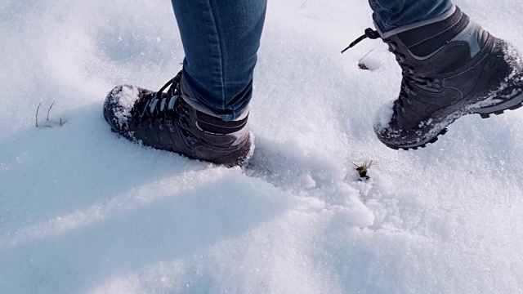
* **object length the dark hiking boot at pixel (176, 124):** 28 centimeters
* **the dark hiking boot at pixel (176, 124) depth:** 126 centimeters
